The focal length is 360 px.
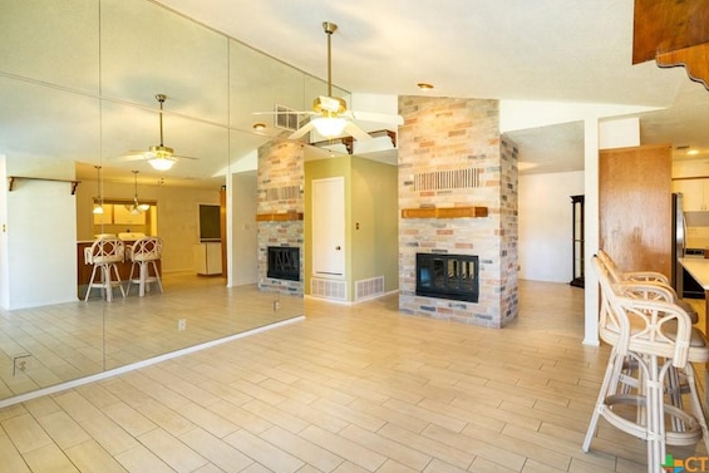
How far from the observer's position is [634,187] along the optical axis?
3.63 meters

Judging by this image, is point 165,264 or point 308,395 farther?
point 165,264

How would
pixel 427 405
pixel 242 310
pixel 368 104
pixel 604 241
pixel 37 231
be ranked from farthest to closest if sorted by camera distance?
1. pixel 368 104
2. pixel 242 310
3. pixel 604 241
4. pixel 37 231
5. pixel 427 405

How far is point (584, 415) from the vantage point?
2352 mm

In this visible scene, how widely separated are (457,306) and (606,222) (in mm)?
1990

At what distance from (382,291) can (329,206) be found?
183 cm

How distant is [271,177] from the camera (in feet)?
15.6

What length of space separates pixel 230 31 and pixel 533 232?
23.8ft

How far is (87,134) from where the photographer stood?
3185 mm

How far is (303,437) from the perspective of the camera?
225 centimetres

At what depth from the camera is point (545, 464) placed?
191 centimetres

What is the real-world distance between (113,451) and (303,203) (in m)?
3.49

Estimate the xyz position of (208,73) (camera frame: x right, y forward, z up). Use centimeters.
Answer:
(-160, 397, 181)

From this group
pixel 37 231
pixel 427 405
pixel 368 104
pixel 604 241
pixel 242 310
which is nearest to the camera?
pixel 427 405

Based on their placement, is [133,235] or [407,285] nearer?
[133,235]

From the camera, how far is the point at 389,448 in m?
2.11

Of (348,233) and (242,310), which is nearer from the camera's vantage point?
(242,310)

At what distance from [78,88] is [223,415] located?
2915 millimetres

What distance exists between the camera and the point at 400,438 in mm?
2192

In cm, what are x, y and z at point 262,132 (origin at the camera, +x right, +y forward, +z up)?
(-114, 451, 132)

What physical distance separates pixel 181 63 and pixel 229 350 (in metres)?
3.04

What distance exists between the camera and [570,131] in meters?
4.08

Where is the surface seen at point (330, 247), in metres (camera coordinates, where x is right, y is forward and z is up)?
(-0.38, 6.03, -0.18)
